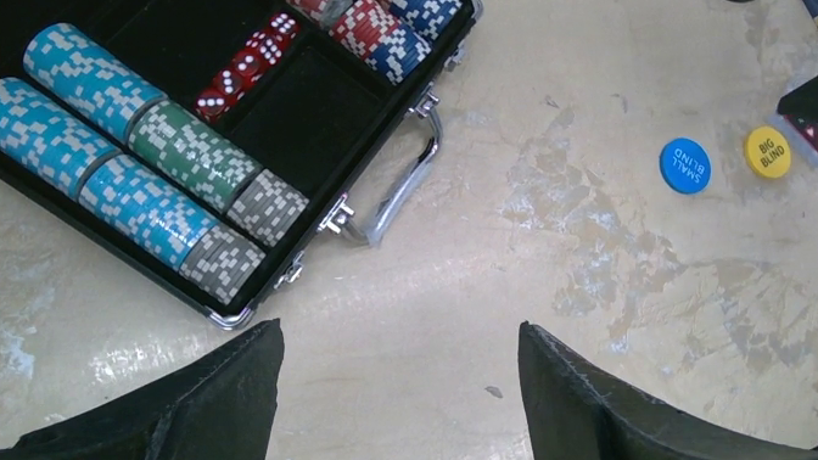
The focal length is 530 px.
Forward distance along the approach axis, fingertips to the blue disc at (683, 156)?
Around 28.1 cm
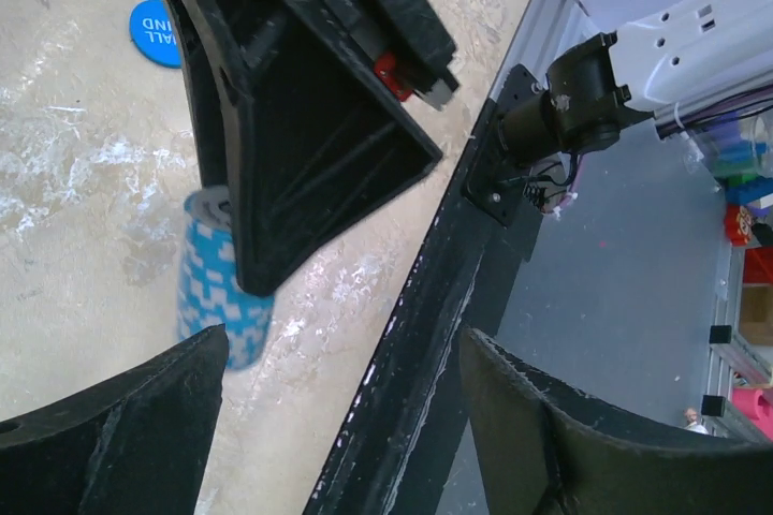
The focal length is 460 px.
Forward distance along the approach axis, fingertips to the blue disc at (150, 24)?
Around 26.2 cm
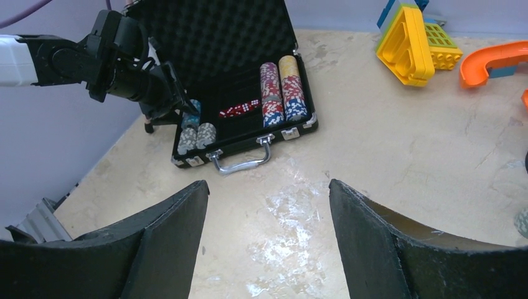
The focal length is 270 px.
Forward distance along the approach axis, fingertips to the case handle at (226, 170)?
Around 24.1 cm
